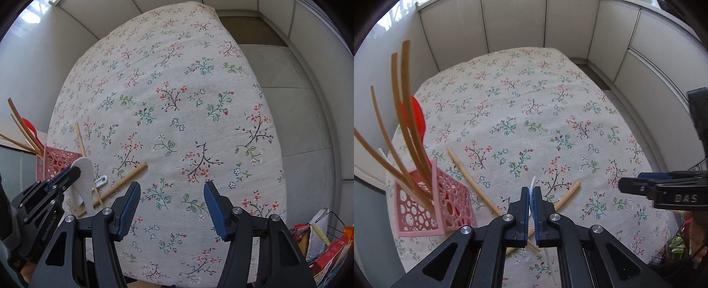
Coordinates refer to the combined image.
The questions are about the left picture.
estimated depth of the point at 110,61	30.2 centimetres
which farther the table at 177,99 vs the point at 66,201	the point at 66,201
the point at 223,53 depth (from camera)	18.8 centimetres
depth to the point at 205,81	19.2 centimetres
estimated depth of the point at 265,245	5.0 centimetres
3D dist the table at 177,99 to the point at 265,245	20.9 centimetres
